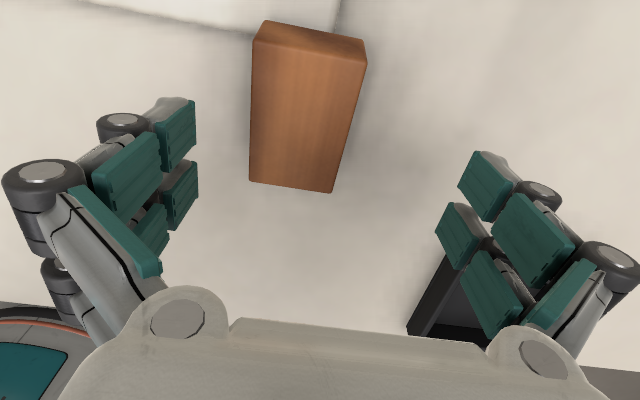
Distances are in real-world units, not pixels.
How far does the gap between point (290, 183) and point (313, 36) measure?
7.8cm

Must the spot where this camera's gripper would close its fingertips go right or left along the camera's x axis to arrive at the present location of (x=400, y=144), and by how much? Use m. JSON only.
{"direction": "right", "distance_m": 0.047}

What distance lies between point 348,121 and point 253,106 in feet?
0.15

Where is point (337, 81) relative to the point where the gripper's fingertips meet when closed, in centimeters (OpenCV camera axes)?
(0.3, -4.1, -0.5)

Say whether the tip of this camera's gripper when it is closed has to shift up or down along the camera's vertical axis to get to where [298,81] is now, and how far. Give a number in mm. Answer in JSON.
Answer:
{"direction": "up", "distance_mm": 41}

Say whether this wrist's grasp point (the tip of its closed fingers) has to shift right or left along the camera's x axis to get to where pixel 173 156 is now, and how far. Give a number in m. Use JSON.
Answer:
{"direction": "left", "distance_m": 0.058}

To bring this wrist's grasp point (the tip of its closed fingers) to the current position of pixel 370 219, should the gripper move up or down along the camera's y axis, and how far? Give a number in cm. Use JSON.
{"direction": "down", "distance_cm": 2.7}

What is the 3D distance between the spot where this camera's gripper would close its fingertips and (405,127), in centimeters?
7.7

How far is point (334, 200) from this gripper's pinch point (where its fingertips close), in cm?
8.2

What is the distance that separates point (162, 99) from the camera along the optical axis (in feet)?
0.40

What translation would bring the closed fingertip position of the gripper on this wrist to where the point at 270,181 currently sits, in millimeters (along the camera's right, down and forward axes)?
(-33, 1, 37)

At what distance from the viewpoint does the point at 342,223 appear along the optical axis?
241 mm

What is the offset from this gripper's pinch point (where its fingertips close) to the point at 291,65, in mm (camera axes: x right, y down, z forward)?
(-17, -46, -10)

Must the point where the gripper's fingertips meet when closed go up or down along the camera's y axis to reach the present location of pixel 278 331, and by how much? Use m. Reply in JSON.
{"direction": "down", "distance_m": 0.035}

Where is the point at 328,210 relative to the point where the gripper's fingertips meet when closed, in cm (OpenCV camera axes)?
(0.2, 2.0, 8.6)

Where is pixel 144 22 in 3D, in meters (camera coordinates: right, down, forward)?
(-0.091, -0.093, 0.167)

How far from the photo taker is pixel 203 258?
0.26 metres

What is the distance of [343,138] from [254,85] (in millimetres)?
50

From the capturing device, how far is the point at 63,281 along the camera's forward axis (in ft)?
0.28

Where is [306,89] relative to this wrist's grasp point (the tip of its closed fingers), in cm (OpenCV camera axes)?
(-1.1, -3.8, -0.2)
